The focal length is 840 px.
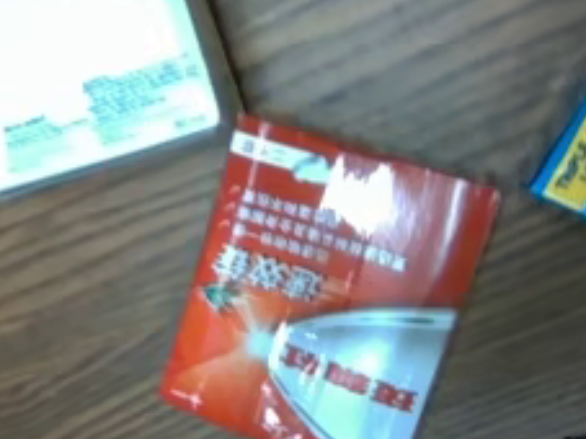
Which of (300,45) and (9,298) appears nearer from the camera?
(300,45)

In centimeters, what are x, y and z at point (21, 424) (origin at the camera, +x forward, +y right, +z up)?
(28.5, -9.5, -7.2)

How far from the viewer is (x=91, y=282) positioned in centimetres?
27.5

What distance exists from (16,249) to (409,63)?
0.465 feet

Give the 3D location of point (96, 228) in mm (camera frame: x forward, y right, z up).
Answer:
(273, -65, -3)

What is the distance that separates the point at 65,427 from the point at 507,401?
0.141 m

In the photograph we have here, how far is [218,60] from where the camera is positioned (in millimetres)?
235

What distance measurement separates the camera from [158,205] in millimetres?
268

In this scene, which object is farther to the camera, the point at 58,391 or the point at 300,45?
the point at 58,391

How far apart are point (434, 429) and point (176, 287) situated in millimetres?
88

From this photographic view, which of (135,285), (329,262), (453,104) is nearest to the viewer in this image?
(329,262)

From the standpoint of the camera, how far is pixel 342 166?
228 millimetres

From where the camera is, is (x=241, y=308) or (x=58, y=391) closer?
(x=241, y=308)

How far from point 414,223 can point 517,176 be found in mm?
43

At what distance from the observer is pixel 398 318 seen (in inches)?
8.99

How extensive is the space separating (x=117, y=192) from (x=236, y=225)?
0.056m

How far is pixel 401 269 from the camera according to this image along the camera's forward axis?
22.7 centimetres

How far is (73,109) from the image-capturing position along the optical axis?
0.228m

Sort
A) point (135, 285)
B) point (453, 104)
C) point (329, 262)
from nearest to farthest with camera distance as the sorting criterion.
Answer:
point (329, 262) < point (453, 104) < point (135, 285)

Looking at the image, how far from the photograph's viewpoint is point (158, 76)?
0.222 meters

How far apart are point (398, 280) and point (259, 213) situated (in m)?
0.040

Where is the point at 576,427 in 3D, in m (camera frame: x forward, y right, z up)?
(0.257, 0.078, -0.058)

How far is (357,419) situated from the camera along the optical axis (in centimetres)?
23.2
